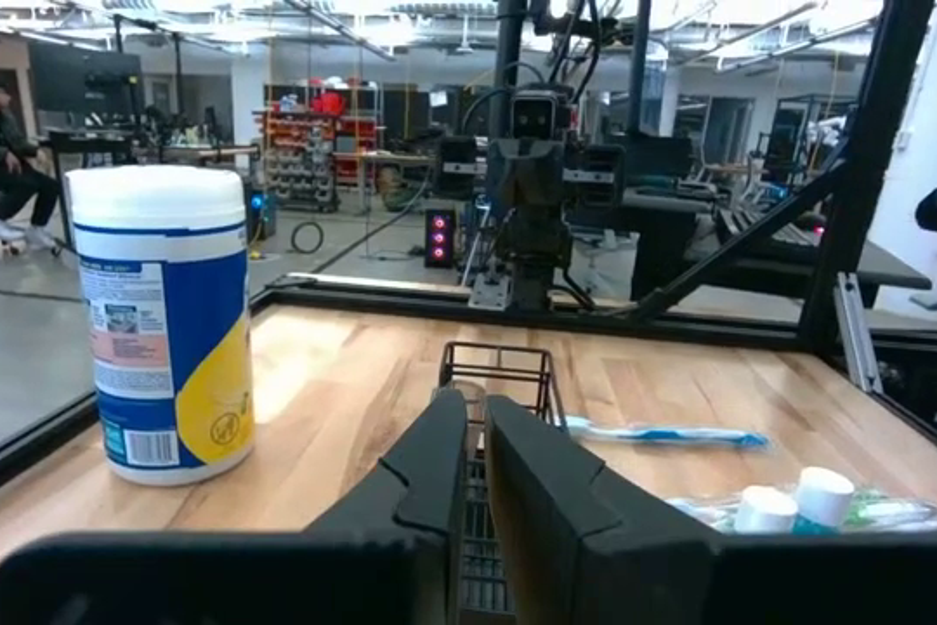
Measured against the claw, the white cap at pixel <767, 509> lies right.
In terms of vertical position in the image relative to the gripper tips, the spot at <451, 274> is further up.
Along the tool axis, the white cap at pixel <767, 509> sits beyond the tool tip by 17.2 cm.
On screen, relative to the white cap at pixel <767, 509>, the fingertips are higher.
